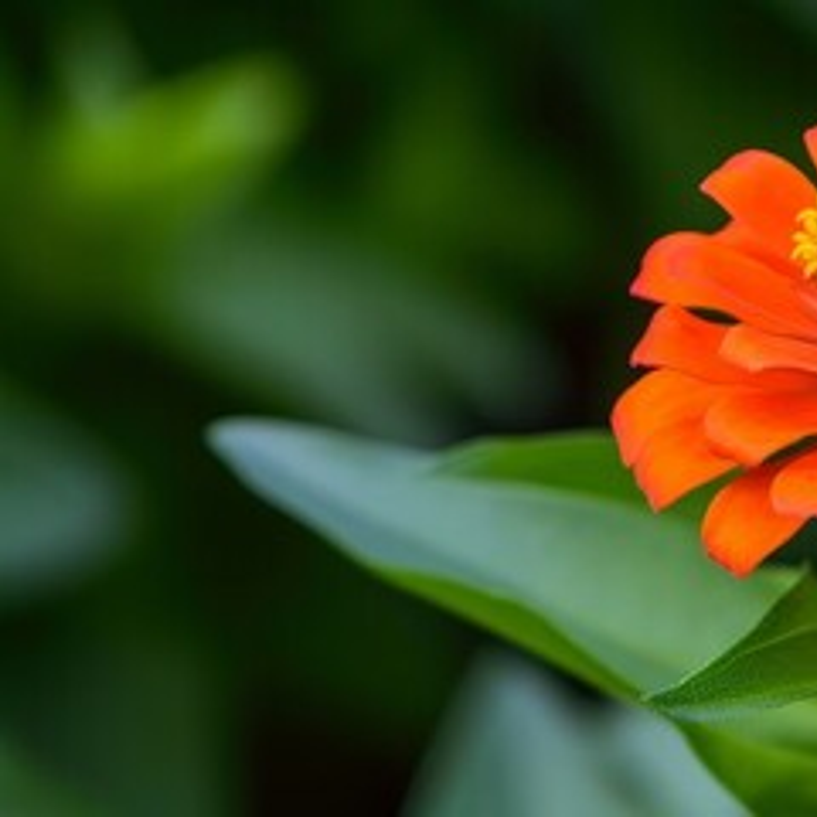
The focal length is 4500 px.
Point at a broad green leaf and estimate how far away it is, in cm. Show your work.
Position in the image: (512, 553)
Edge pixels: (212, 437), (737, 634)
Apparent size = √((737 - 212)² + (634 - 437)²) = 561 px
Actual size ≈ 5.8 cm
Depth = focal length × actual size / apparent size = 4500 × 5.8 / 561 = 46.5 cm
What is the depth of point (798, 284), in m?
0.43
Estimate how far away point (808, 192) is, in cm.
43.3
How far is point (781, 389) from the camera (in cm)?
41.2
